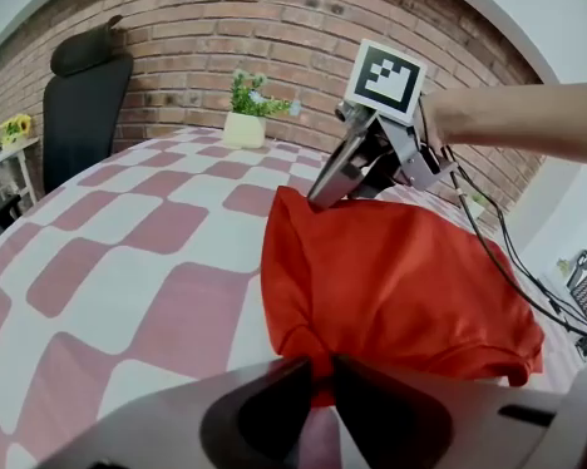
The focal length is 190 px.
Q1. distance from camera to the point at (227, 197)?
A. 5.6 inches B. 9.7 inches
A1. B.

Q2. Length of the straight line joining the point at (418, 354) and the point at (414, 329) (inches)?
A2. 0.8 inches.

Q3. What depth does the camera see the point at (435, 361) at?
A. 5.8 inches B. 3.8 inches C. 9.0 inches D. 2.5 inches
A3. B.

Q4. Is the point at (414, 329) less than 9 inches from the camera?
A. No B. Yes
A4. B.

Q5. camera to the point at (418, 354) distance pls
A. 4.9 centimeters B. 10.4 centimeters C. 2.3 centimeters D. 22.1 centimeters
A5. B.

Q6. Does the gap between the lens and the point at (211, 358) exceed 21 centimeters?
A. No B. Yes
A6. A.

